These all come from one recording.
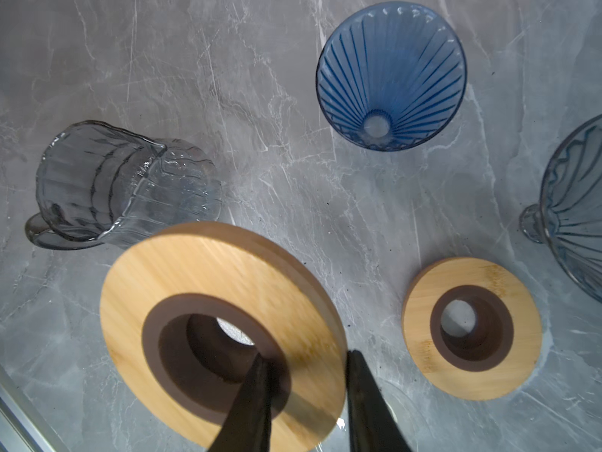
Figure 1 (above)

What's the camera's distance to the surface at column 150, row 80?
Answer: 0.284 m.
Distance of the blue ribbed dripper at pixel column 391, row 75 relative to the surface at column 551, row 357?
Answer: 0.253 m.
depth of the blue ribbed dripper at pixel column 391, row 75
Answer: 0.198 m.
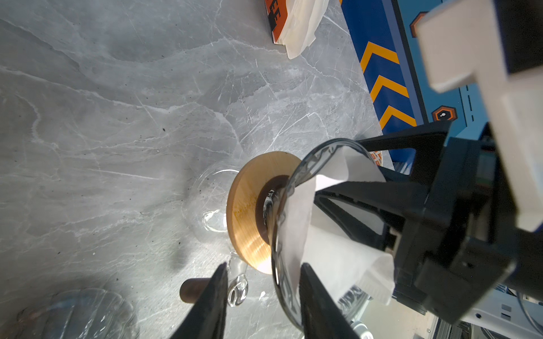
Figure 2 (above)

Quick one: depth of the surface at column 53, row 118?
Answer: 0.180 m.
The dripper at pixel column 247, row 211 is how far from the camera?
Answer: 0.151 m.
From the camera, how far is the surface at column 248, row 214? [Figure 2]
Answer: 0.151 m.
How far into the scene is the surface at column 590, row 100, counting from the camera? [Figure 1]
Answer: 0.204 m.
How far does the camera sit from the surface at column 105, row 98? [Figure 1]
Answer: 0.294 m.
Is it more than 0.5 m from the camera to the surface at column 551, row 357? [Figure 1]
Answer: No.
